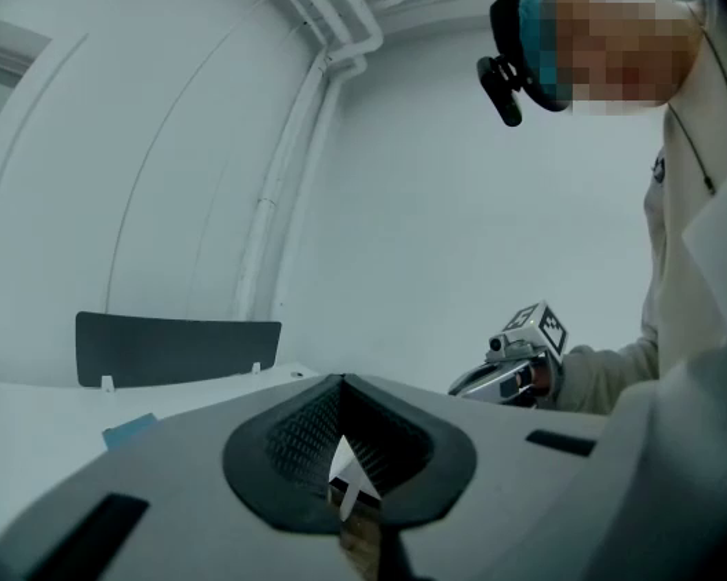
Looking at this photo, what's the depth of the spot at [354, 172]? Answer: about 115.0 cm
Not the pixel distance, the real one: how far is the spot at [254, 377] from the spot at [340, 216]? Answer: about 96.6 cm
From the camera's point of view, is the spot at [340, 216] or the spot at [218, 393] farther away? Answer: the spot at [340, 216]
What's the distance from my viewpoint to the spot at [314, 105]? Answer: about 104.1 cm
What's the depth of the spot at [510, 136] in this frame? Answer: about 83.8 cm
